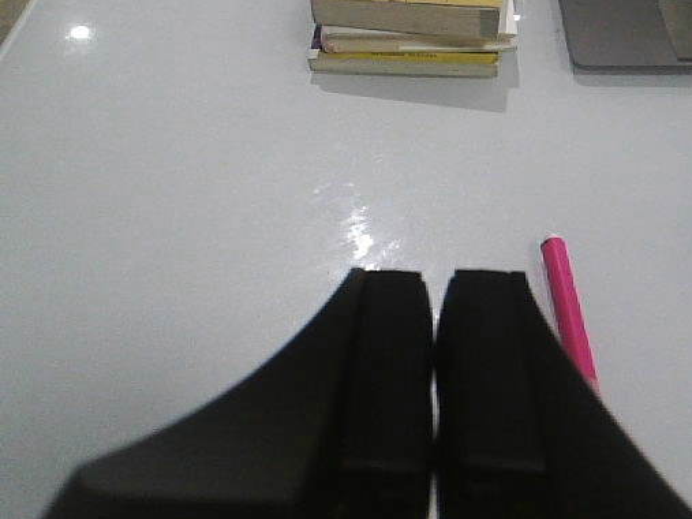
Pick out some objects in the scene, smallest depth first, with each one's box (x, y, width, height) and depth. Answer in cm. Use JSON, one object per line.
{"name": "pink marker", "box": [540, 235, 59, 158], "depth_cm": 38.4}
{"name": "yellow book", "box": [307, 27, 193, 51], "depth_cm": 53.6}

